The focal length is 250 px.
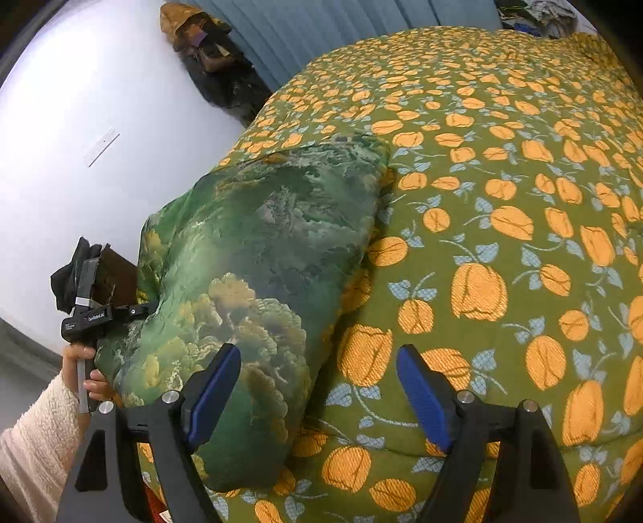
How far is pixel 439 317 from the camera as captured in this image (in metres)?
0.161

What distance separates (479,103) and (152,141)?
1954 millimetres

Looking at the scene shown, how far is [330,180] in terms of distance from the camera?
0.202 m

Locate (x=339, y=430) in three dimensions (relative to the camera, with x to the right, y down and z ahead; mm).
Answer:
(16, 109, 151)

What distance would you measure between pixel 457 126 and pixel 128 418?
0.440 m

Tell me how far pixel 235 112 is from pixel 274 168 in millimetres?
2415

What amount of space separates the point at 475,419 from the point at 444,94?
0.493 metres

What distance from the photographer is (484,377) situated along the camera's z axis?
12.4 cm

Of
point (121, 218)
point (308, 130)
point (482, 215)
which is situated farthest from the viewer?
point (121, 218)

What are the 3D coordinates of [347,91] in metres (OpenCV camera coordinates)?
(0.078, -0.475, 0.498)

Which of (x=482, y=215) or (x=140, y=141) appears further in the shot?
(x=140, y=141)

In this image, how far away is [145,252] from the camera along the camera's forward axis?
248 mm

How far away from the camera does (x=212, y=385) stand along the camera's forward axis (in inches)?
3.43

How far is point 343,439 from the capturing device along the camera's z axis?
0.147 metres

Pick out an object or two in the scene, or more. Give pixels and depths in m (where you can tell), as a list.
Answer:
- olive bedspread (502,241): 0.163 m
- blue headboard (342,31)

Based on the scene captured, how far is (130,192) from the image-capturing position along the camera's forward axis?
1.240 meters

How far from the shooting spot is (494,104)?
252 mm

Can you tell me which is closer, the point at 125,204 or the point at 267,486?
the point at 267,486
